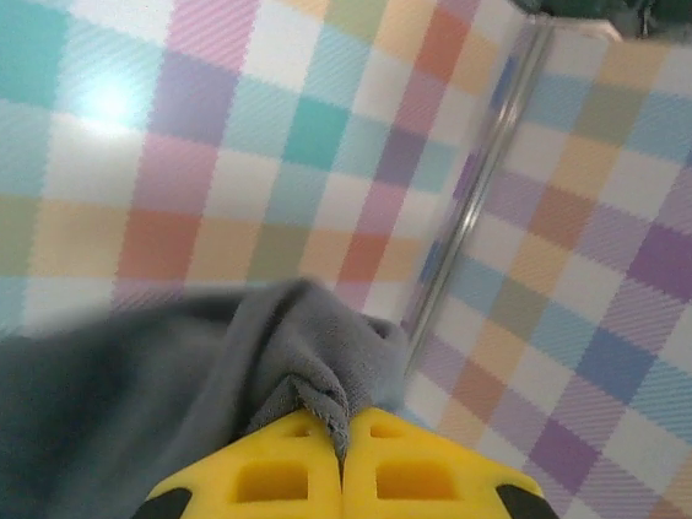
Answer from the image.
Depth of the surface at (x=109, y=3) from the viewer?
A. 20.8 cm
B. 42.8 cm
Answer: B. 42.8 cm
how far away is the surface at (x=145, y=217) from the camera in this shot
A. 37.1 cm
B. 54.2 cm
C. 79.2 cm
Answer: B. 54.2 cm
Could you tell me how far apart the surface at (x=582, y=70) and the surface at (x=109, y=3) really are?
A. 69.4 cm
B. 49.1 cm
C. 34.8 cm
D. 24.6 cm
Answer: A. 69.4 cm
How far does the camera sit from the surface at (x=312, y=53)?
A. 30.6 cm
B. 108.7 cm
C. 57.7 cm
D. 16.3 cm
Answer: C. 57.7 cm
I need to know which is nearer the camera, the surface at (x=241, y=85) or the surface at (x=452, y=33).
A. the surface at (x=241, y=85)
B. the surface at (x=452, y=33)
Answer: A. the surface at (x=241, y=85)
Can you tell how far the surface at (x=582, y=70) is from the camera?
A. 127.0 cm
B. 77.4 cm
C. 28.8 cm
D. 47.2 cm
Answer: B. 77.4 cm
